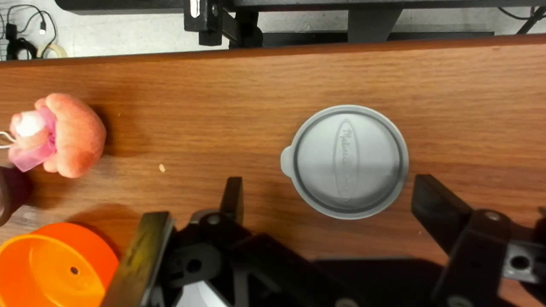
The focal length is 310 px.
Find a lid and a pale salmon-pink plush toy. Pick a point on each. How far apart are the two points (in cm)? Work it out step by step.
Lid: pixel (344, 159), depth ≈ 17.9 cm
Pale salmon-pink plush toy: pixel (57, 131), depth ≈ 19.8 cm
Difference across the image ≈ 17.8 cm
Depth difference = 19.8 − 17.9 = 1.9 cm
Total distance = √(difference across the image² + depth difference²) = √(17.8² + 1.9²) = 17.9 cm
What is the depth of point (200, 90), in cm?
20.0
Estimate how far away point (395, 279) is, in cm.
8.7
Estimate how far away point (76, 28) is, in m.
1.046
